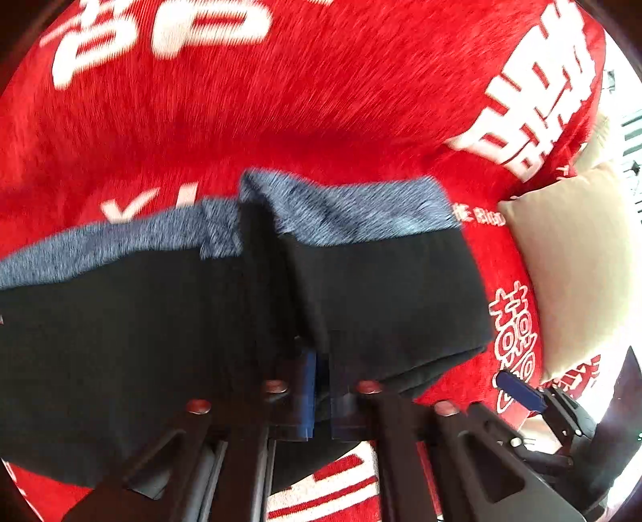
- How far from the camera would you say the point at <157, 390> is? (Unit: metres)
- 0.126 meters
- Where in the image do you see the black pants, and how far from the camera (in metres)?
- <385, 293>, 0.177 meters
